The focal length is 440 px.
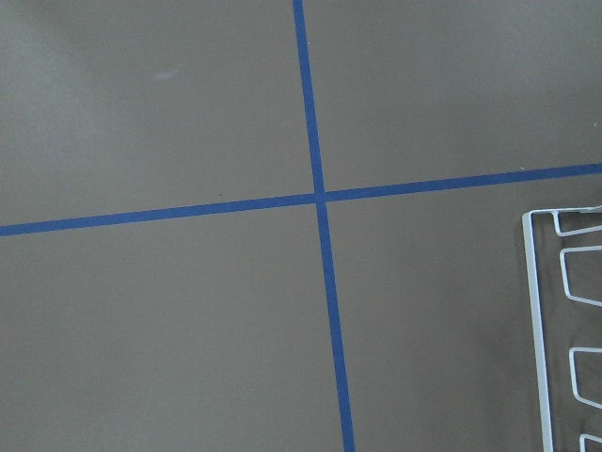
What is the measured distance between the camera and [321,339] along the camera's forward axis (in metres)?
0.409

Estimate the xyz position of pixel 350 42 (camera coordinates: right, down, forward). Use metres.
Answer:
(0.050, -0.187, 0.441)

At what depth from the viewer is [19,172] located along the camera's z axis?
444 mm

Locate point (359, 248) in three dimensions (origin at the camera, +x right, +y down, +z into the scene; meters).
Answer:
(0.056, 0.019, 0.416)

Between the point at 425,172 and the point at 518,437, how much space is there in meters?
0.253

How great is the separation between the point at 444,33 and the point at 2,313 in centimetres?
51.9

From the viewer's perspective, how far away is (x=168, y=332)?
1.371ft

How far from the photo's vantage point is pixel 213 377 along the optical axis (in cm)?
41.1

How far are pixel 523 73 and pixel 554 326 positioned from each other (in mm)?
243

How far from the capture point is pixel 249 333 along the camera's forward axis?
413 millimetres

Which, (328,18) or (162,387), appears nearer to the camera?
(162,387)

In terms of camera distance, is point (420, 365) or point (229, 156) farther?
point (229, 156)

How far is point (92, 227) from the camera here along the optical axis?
0.434m

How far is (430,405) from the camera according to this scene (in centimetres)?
39.6

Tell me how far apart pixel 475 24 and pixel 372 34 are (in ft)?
0.339

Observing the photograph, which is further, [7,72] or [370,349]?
[7,72]

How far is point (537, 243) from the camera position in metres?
0.406

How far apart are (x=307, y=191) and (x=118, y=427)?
0.286 m

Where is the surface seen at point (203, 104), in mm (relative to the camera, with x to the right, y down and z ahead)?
(-98, -125, 441)

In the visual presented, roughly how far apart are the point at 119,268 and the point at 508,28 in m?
0.452

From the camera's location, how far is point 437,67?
17.03 inches
